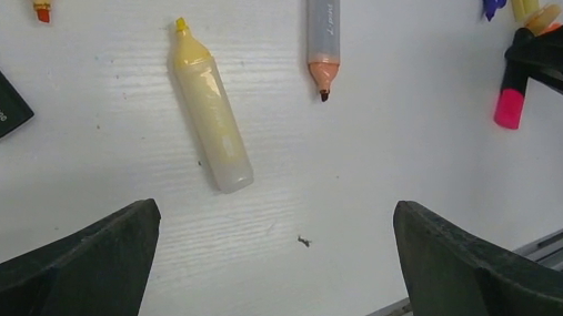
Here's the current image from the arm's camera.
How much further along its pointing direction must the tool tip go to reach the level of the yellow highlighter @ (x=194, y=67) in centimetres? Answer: 11.1 cm.
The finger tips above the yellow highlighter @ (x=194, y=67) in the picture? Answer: No.
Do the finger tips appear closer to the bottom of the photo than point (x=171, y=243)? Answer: No.
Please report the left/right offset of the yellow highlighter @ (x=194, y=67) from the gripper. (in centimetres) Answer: 4.8 cm left.
